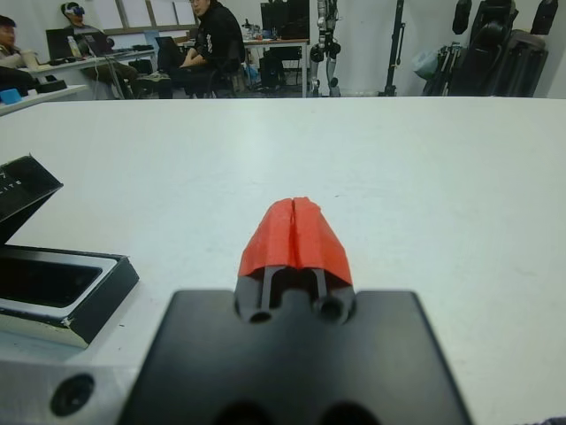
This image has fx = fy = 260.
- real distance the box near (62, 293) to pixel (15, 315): 2.2 centimeters
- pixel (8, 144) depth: 41.4 centimeters
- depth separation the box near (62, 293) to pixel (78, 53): 189.7 centimeters
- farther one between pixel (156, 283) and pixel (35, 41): pixel (35, 41)
